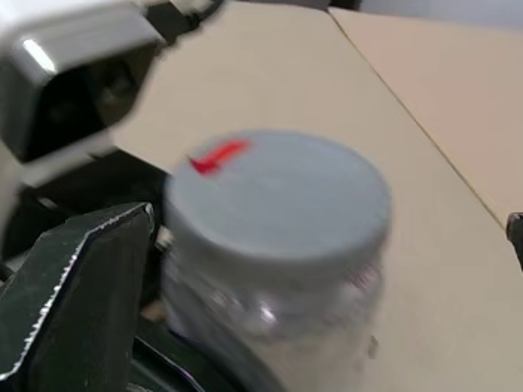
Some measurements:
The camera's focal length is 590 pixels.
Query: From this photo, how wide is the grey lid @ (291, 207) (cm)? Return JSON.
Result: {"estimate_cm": 4.7}
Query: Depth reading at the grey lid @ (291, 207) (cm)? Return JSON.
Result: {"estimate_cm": 12.2}
